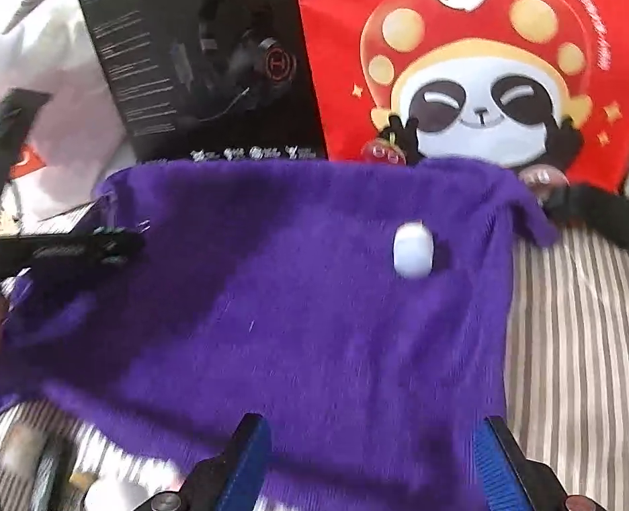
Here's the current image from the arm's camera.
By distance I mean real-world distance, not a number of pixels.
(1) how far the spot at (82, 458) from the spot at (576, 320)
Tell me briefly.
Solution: The distance is about 30.8 cm.
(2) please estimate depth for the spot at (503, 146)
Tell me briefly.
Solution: That's 25.3 cm.
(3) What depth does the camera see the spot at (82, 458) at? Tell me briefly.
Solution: Looks like 20.2 cm.
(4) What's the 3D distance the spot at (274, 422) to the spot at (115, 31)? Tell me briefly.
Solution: About 34.1 cm, straight-line.
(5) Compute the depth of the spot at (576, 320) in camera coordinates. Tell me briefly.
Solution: Depth: 20.0 cm.
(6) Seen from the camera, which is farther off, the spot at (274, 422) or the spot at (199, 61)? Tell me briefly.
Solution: The spot at (199, 61) is the more distant one.
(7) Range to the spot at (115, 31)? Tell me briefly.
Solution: Estimated at 29.7 cm.
